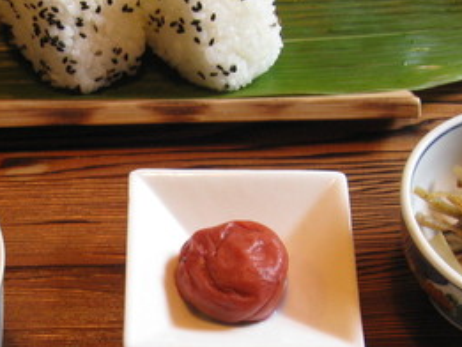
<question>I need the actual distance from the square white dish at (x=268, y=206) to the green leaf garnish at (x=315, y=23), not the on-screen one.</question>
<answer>Approx. 9.0 cm</answer>
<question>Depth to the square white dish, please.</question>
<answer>Approx. 41.0 cm</answer>
